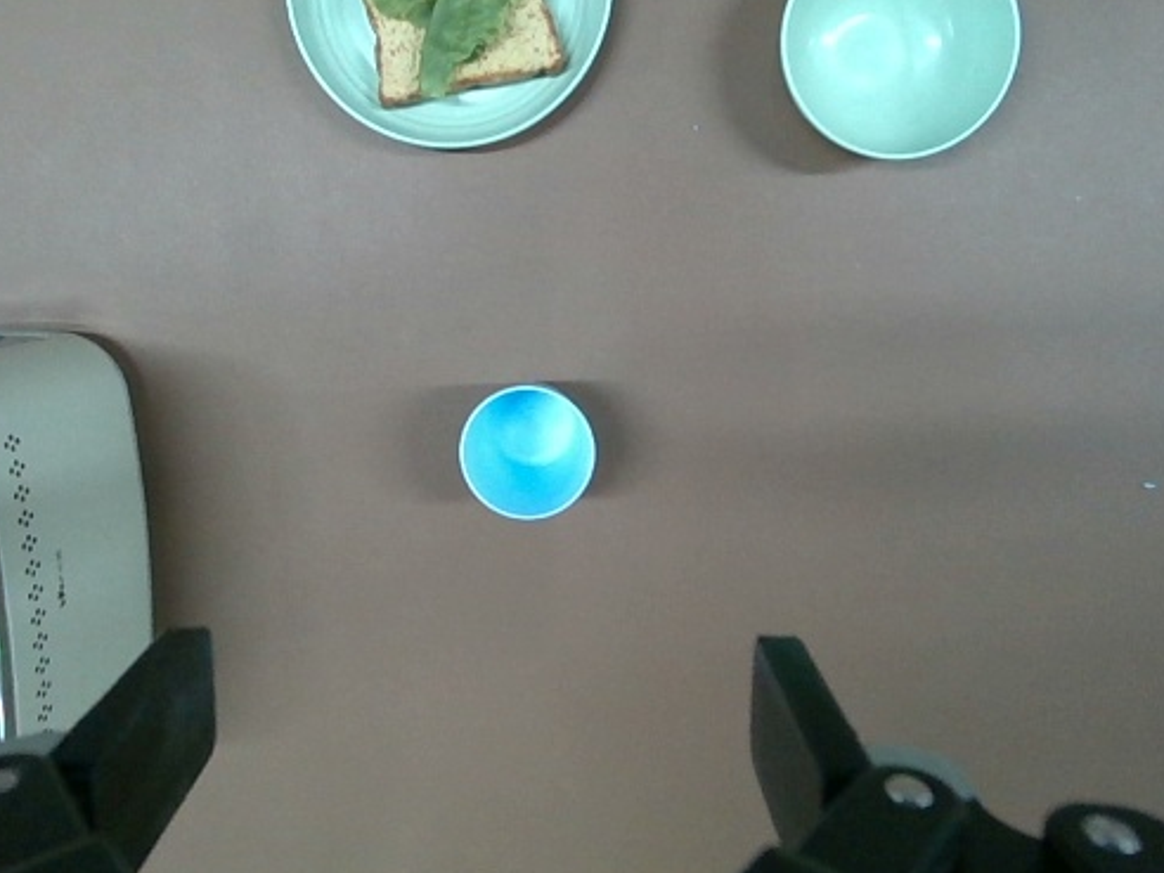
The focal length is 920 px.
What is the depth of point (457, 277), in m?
0.60
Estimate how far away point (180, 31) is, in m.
0.58
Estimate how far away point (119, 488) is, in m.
0.57
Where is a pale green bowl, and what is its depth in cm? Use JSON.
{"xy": [900, 22], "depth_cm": 55.7}
